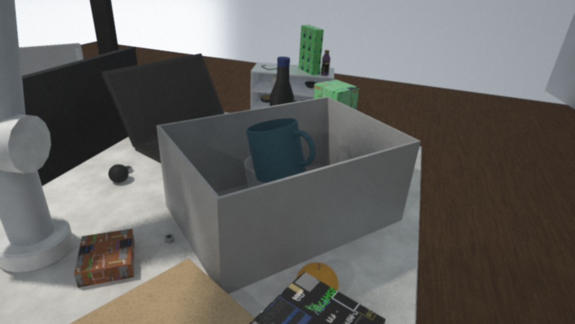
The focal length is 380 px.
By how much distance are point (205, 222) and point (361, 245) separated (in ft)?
0.940

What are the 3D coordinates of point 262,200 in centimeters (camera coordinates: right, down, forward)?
(-3.3, 5.2, 51.5)

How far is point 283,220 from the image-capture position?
0.555m

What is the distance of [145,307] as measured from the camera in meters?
0.496

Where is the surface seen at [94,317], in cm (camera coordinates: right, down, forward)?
(-24.4, 19.5, 47.9)

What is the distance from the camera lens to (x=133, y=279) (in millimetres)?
572

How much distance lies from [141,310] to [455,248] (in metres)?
1.936

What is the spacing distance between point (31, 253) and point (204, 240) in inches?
10.10

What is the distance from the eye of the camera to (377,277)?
603 millimetres

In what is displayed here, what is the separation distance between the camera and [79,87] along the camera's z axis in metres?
1.031

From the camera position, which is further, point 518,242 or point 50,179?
point 518,242

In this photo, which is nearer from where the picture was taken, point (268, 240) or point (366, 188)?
point (268, 240)

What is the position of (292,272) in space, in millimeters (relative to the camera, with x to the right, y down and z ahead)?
(8, 175, 602)

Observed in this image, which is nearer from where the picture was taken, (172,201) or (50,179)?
(172,201)

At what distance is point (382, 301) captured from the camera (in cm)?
56.0

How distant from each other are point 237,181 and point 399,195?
33.0 cm

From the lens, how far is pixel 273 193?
1.710 feet

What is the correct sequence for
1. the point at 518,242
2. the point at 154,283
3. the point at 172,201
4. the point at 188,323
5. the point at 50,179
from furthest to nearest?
1. the point at 518,242
2. the point at 50,179
3. the point at 172,201
4. the point at 154,283
5. the point at 188,323

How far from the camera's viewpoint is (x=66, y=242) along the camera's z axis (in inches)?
23.83

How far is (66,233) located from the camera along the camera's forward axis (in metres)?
0.607

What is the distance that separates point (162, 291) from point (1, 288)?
0.240m

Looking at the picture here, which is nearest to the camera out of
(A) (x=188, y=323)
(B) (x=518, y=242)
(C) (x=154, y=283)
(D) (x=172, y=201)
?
(A) (x=188, y=323)

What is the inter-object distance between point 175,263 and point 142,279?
0.055 meters
